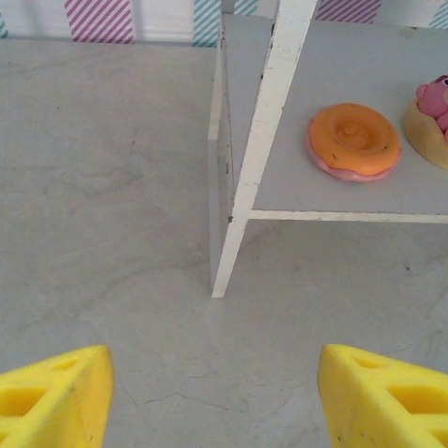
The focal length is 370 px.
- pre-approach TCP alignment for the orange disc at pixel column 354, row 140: Right by 8.9cm, up by 1.9cm.
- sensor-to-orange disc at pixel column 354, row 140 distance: 23.1cm.
